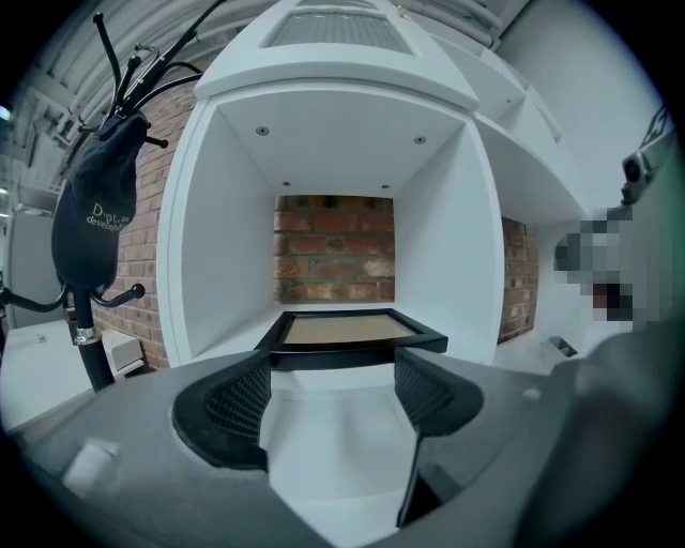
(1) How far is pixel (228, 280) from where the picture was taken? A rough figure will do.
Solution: 6 inches
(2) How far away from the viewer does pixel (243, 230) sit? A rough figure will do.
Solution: 7 inches
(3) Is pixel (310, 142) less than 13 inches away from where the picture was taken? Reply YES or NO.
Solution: YES
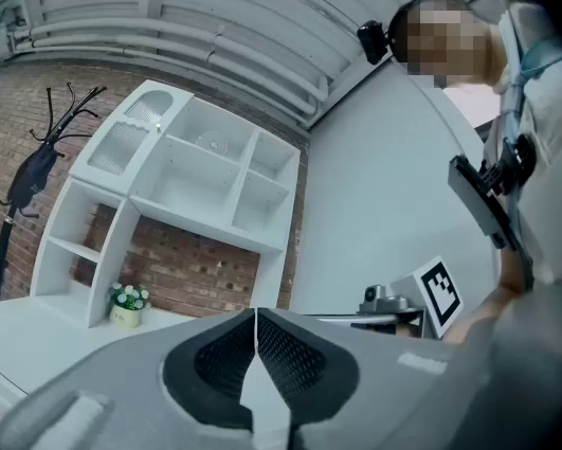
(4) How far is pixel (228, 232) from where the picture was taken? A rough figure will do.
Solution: 25 inches
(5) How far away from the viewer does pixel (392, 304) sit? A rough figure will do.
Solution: 5 inches
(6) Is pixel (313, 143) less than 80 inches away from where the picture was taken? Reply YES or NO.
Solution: YES
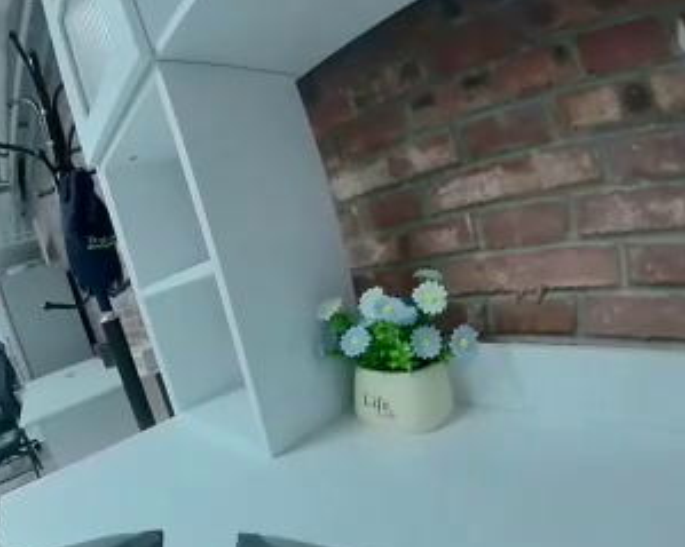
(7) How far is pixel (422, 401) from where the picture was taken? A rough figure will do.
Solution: 16 inches
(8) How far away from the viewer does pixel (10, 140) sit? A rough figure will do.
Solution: 69 inches
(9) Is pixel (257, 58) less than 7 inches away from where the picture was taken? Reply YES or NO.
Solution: NO
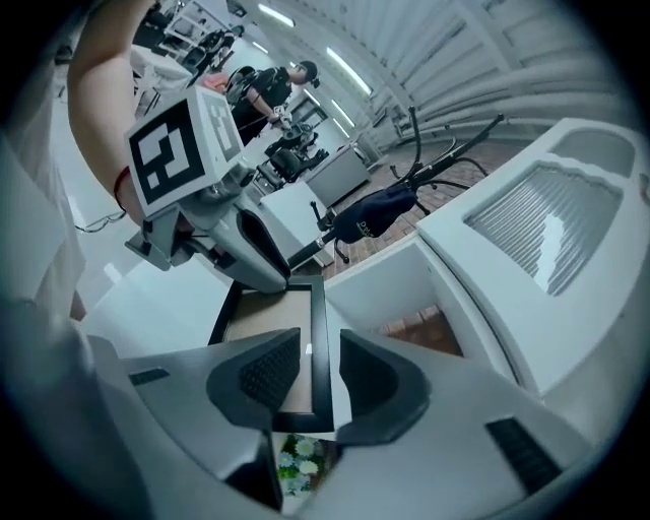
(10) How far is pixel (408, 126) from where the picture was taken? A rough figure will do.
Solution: 70 inches
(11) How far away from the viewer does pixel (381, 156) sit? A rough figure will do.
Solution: 99 inches
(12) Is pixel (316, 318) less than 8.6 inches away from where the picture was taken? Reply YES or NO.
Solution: YES
